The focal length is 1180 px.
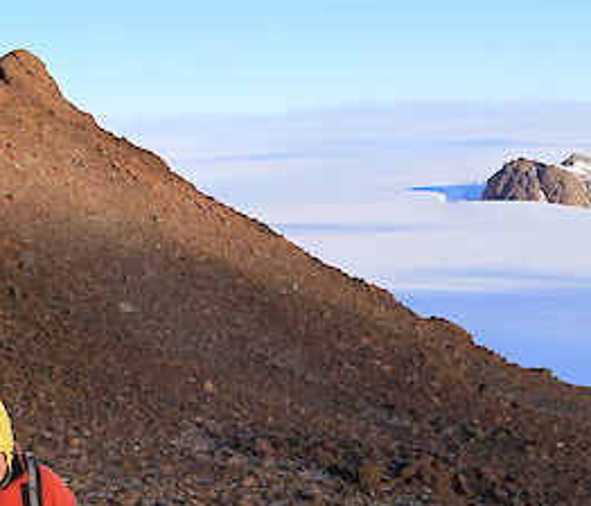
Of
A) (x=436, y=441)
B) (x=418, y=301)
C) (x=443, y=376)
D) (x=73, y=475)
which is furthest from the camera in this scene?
(x=418, y=301)

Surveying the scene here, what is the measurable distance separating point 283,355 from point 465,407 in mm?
2402

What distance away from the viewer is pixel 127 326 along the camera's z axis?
14.5m

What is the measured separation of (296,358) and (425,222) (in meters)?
62.5

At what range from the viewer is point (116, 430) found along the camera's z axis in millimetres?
11139

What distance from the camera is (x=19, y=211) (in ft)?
55.6

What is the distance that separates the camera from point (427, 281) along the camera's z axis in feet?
176

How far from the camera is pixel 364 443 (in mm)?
12088

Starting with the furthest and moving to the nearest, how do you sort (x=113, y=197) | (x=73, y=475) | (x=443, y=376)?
(x=113, y=197)
(x=443, y=376)
(x=73, y=475)

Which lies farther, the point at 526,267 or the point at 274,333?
the point at 526,267

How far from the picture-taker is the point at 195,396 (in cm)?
1273

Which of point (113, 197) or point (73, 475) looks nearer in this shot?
point (73, 475)

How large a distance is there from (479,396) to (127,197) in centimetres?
674

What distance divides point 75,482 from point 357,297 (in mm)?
8952

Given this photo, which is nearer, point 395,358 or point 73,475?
point 73,475

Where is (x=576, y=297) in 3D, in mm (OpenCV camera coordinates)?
(11639, 1808, 48425)

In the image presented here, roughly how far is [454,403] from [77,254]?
18.0 ft

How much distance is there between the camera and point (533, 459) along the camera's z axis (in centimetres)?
1265

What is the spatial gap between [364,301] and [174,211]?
3.40 meters

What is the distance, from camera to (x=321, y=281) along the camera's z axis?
18.3 metres

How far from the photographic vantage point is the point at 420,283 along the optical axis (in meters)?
53.3

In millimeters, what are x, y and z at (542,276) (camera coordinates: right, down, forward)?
(11323, 1075, 53730)

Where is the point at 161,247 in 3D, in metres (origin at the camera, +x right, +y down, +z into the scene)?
(-1.93, -0.07, 17.40)
